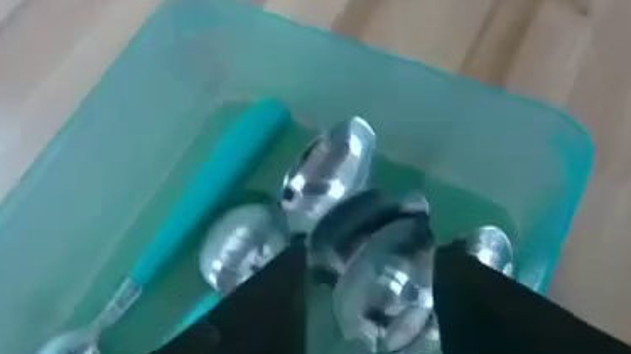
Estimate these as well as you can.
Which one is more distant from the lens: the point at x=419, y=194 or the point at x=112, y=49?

Farther: the point at x=112, y=49

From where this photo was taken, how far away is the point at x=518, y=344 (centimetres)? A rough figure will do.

About 7 centimeters from the camera.

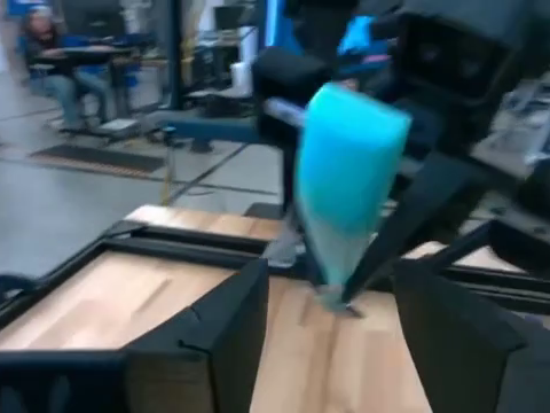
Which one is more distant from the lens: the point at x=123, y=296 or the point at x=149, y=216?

Farther: the point at x=149, y=216

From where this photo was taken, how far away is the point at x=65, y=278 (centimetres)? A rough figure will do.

About 57 centimeters from the camera.

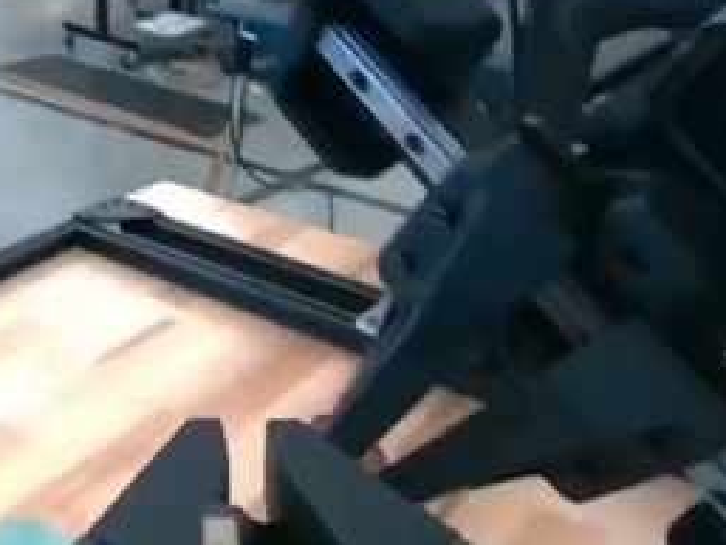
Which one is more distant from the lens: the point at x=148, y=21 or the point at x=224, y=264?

Farther: the point at x=148, y=21

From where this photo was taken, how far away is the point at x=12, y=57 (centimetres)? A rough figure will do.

About 443 centimeters from the camera.

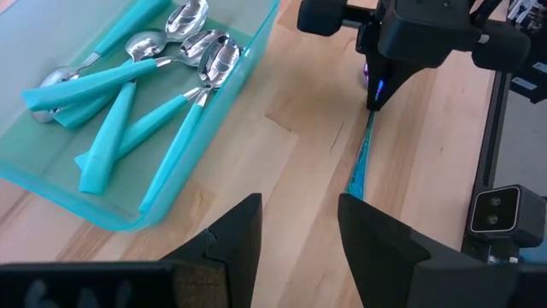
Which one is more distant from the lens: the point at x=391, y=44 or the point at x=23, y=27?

Farther: the point at x=23, y=27

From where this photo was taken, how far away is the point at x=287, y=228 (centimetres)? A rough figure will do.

About 25 centimeters from the camera.

